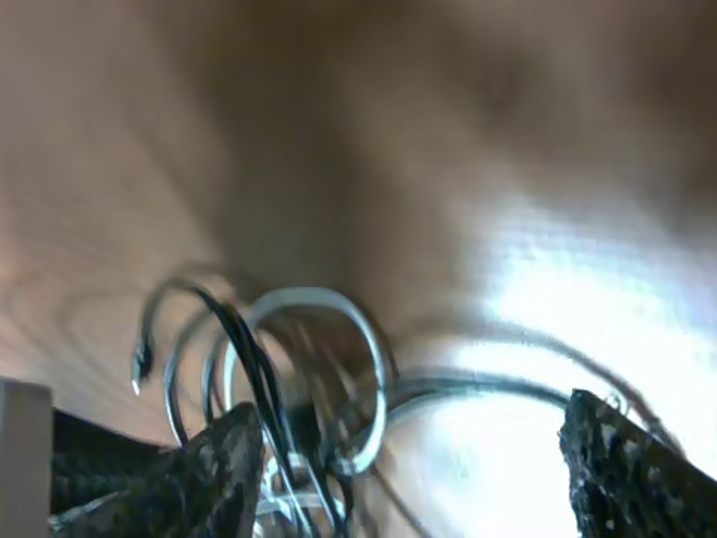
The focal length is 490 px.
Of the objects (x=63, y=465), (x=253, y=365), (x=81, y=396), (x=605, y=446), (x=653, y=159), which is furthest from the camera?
(x=81, y=396)

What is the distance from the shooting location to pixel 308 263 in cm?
20.5

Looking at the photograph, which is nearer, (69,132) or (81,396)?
(69,132)

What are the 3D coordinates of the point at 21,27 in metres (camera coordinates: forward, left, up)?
(0.297, 0.195, 0.140)

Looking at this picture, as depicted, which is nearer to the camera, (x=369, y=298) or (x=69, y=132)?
(x=369, y=298)

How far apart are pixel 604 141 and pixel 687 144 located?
20mm

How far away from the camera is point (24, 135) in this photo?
0.327m

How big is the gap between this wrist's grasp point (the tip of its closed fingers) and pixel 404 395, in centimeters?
9.9

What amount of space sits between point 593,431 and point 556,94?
0.309 ft

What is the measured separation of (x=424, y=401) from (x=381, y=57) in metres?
0.126

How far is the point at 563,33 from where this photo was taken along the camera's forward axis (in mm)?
128

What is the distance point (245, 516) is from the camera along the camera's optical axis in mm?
93

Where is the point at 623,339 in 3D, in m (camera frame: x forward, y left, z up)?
(0.137, -0.079, -0.021)

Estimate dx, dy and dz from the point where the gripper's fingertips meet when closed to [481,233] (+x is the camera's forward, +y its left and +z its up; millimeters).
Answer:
(62, -32, 46)

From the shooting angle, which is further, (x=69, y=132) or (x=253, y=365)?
(x=69, y=132)

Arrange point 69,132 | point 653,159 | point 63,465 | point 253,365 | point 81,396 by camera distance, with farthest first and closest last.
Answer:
point 81,396
point 69,132
point 253,365
point 63,465
point 653,159

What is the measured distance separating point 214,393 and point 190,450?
0.206 m

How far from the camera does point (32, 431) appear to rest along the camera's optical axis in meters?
0.098

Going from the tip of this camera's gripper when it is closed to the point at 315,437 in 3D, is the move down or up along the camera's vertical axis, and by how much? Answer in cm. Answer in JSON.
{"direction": "down", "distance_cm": 4.4}

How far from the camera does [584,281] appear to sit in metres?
0.140

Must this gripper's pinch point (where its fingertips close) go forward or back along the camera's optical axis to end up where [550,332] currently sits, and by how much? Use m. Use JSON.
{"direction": "forward", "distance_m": 0.055}

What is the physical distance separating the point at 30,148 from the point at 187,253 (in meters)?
0.158

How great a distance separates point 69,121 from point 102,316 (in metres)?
0.119

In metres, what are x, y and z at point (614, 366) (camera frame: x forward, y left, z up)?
(0.140, -0.078, -0.030)

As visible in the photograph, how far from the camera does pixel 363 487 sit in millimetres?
218

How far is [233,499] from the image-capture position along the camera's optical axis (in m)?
0.087

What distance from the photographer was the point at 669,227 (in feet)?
0.404
